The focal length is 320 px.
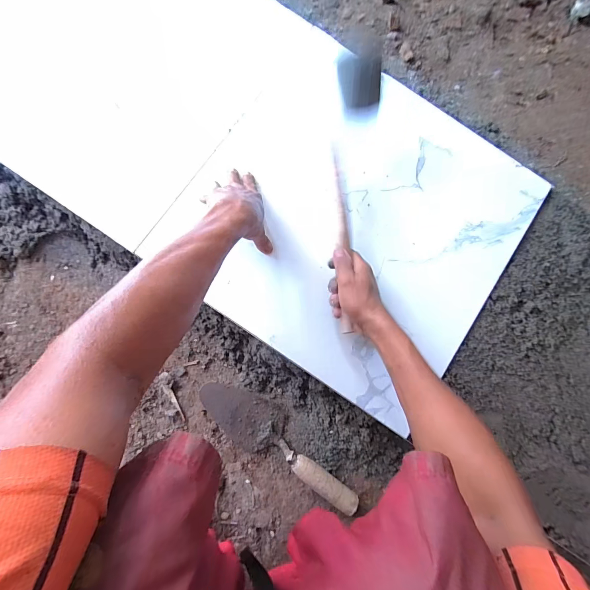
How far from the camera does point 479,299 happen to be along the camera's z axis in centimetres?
51.0

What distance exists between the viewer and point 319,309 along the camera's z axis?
49.4 cm

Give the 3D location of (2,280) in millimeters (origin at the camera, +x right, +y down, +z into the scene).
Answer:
(-480, -24, 521)

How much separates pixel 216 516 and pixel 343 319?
37.8cm

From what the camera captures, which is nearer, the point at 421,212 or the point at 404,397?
the point at 404,397

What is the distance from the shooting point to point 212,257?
0.31 m

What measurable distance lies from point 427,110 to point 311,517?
0.61 metres

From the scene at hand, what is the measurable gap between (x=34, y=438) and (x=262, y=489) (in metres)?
0.45

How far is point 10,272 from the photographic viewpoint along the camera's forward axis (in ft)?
1.71

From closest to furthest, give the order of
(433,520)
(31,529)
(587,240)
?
(31,529), (433,520), (587,240)

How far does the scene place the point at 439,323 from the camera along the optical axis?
504 mm

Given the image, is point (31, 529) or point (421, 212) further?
point (421, 212)

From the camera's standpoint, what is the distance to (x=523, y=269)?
532mm

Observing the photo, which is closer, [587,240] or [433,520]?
[433,520]

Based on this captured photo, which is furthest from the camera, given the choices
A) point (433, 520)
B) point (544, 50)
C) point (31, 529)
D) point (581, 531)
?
point (544, 50)

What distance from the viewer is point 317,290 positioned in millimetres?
491

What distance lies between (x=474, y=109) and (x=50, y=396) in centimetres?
80.4

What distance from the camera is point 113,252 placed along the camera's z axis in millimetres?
504

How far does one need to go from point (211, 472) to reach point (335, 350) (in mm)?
316

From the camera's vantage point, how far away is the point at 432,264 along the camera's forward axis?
1.701ft

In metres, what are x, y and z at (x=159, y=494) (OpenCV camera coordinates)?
(-0.074, 0.109, 0.173)

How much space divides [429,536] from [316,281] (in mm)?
346

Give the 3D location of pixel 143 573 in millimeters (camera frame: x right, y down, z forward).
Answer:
(-73, 134, 153)
